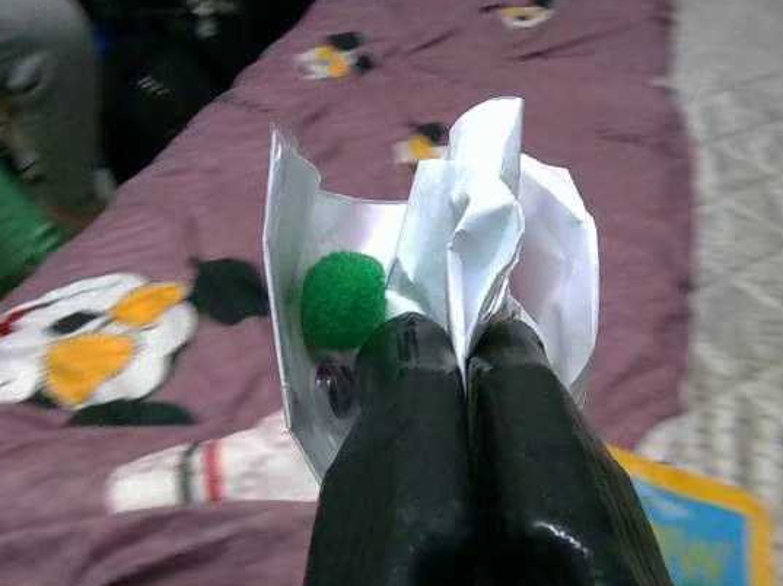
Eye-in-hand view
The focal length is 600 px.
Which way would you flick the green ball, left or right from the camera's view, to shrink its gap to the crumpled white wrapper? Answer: right
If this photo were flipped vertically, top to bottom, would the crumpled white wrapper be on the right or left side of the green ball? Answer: right
